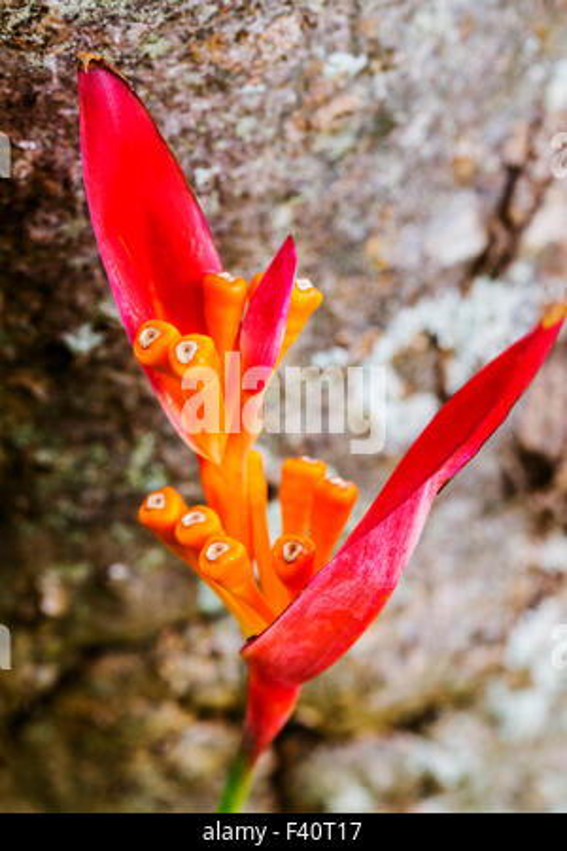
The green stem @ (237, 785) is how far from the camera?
266 millimeters.

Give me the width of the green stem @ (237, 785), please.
5 millimeters.

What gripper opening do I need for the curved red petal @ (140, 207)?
19 millimeters.

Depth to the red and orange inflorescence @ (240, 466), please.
246 millimeters.

